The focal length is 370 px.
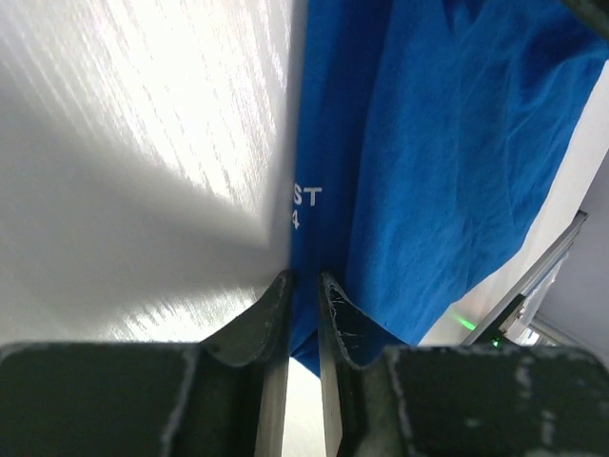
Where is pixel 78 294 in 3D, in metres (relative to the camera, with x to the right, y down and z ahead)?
(-0.057, 0.016, 0.091)

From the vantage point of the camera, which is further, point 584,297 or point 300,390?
point 584,297

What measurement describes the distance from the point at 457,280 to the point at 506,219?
0.050m

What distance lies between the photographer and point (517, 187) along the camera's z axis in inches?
9.33

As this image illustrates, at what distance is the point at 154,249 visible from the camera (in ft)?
0.327

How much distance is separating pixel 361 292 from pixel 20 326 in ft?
0.363

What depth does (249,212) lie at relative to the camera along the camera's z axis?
11.6 centimetres

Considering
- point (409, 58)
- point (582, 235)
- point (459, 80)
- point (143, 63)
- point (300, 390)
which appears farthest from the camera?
point (582, 235)

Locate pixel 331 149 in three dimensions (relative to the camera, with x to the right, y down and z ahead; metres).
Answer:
(0.008, -0.028, 0.125)

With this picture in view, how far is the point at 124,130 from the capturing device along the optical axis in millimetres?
80

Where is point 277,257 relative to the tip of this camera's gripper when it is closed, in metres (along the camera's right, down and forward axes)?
(-0.009, -0.008, -0.013)

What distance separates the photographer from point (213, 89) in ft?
0.292

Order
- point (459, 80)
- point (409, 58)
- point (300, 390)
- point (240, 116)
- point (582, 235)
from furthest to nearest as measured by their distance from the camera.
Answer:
1. point (582, 235)
2. point (300, 390)
3. point (459, 80)
4. point (409, 58)
5. point (240, 116)

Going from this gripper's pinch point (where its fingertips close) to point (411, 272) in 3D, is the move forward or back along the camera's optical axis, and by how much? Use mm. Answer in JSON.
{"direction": "forward", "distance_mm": 37}

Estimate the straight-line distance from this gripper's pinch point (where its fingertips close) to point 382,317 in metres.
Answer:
0.055

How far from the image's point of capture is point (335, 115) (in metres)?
0.119

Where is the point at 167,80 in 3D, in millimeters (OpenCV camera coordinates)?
(-31, -33, 81)

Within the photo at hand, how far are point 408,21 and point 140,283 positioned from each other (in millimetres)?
110

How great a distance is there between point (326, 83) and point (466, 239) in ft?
0.486

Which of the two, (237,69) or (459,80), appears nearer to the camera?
(237,69)

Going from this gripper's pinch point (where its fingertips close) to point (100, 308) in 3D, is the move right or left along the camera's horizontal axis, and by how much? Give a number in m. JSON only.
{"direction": "left", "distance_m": 0.053}

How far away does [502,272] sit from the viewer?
0.419 meters

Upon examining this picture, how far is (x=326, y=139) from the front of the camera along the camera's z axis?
12.2 centimetres

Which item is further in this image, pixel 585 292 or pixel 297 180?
pixel 585 292

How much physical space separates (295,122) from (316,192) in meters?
0.028

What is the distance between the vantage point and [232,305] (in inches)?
5.22

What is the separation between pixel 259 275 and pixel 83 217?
64 mm
